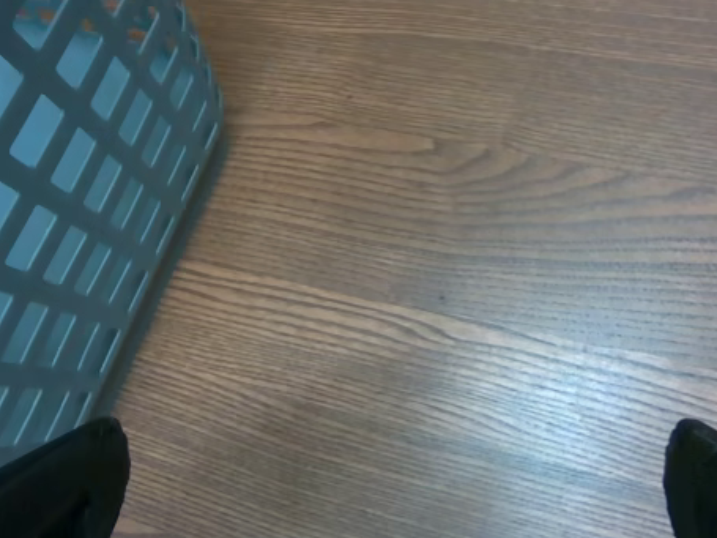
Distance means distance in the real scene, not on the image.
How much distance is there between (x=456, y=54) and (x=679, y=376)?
268mm

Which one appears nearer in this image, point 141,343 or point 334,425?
point 334,425

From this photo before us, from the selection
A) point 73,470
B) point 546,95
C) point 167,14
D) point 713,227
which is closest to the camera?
point 73,470

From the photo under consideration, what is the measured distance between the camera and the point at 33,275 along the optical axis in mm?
219

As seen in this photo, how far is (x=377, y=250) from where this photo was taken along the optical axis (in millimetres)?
341

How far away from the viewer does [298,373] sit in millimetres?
324

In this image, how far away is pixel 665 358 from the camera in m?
0.292

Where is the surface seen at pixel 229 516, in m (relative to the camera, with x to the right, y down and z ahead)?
(-0.075, 0.146, 0.305)

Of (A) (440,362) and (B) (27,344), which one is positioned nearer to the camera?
(B) (27,344)

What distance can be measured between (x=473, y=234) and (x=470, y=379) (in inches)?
3.70

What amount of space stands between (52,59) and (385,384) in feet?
0.755

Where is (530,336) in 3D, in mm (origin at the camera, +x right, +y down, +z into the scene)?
(106, 42, 308)

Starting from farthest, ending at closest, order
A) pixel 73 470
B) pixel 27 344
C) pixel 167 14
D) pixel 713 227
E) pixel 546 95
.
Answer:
pixel 546 95 > pixel 713 227 > pixel 167 14 > pixel 27 344 > pixel 73 470

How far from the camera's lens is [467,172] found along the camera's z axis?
348mm

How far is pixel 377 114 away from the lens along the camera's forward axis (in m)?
0.373

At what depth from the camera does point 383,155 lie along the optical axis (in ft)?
1.188

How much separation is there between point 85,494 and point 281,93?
0.352 m

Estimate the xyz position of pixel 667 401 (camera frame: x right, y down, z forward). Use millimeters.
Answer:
(179, 77, 285)

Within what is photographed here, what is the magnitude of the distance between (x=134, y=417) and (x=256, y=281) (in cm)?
11.4

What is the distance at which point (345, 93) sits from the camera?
38.2 cm

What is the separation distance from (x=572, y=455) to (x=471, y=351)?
8.1 cm

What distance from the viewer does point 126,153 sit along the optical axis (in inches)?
9.93
